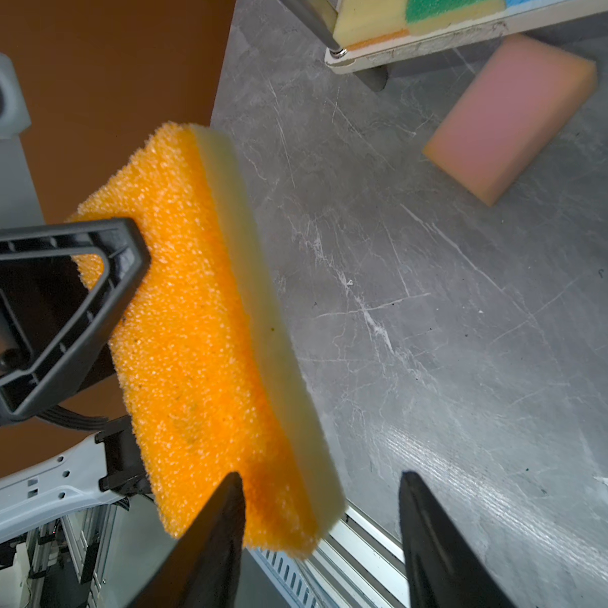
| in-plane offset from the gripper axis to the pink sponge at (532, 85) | 16 centimeters to the right, 10 centimeters up. |
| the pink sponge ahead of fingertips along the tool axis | 22 centimeters. |
